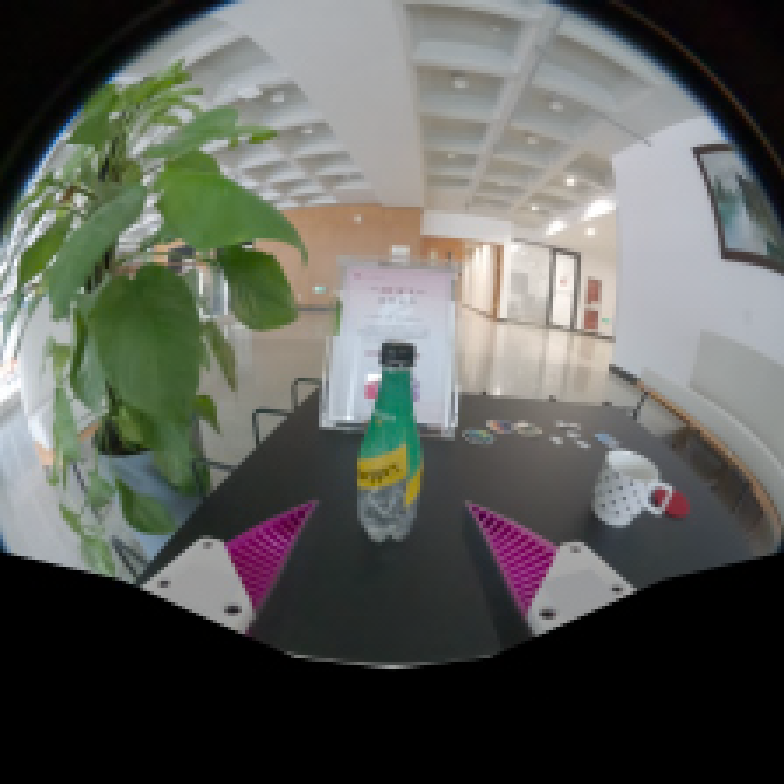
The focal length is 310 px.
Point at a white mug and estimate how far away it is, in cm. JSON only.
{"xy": [628, 481], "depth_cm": 28.0}
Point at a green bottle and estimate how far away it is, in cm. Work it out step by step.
Location: (390, 456)
Edges: (362, 442), (418, 442)
Size in pixels = 418 - 362 = 56 px
Real size ≈ 5.1 cm
Depth = focal length · real size / size in pixels = 310 · 5.1 / 56 = 28.2 cm
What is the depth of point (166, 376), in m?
0.324
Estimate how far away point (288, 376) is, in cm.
253.1
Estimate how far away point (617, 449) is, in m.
0.509
